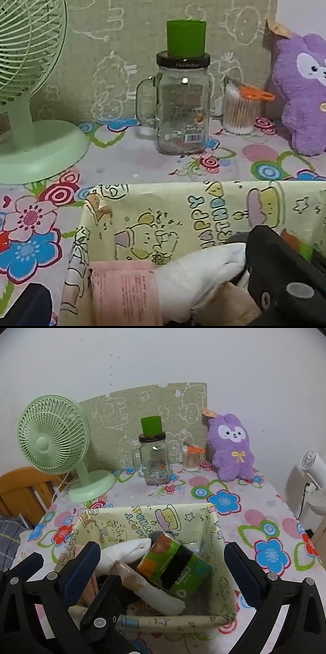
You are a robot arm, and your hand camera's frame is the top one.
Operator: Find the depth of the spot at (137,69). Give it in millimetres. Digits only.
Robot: 518
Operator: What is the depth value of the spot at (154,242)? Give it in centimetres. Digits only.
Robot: 22.5
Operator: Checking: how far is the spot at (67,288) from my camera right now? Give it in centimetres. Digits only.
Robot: 14.2
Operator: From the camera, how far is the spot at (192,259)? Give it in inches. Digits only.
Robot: 7.1
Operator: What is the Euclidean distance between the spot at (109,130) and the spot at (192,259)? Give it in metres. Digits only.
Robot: 0.371
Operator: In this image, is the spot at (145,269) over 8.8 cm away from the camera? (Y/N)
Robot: Y
